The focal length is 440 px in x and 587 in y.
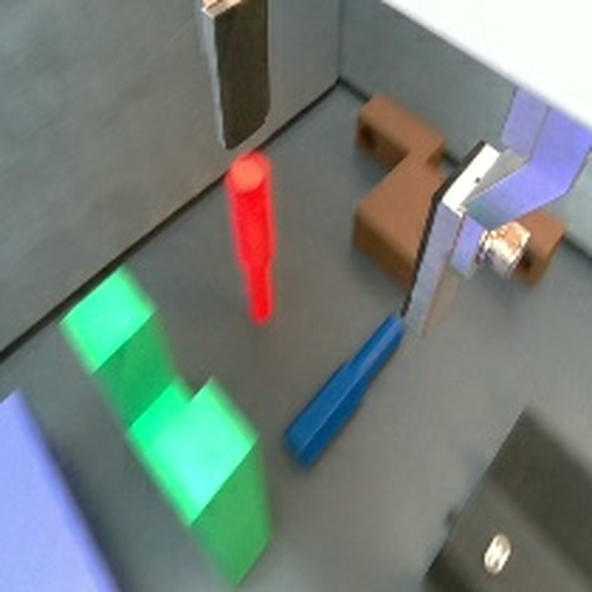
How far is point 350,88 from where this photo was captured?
45.7 centimetres

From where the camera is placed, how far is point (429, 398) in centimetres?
29.0

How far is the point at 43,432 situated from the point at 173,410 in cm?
11.6

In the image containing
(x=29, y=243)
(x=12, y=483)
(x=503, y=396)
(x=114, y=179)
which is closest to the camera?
(x=12, y=483)

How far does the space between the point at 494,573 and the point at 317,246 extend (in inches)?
8.11

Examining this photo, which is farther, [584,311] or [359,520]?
[584,311]

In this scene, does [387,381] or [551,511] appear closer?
[551,511]

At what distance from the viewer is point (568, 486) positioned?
0.234 m

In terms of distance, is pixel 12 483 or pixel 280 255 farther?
pixel 280 255

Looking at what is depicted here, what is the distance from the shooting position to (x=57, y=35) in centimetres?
31.7

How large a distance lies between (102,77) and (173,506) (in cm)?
24.1

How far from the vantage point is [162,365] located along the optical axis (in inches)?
8.91

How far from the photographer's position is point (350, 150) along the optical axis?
1.345 ft

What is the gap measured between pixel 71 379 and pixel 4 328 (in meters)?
0.056

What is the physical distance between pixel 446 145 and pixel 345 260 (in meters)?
0.138

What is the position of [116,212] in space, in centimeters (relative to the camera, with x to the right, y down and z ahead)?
(-13.9, -4.9, 34.3)

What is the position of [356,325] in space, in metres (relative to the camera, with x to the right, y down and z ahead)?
(0.044, 0.016, 0.318)

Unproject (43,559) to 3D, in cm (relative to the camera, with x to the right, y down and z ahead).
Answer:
(-11.4, 8.9, 19.8)

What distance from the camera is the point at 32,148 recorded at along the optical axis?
0.311 metres

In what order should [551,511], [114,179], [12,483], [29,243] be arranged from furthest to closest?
[114,179] → [29,243] → [551,511] → [12,483]

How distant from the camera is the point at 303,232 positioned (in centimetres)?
36.3

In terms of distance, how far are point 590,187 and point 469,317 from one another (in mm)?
128

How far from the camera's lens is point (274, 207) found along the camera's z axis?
1.238 feet
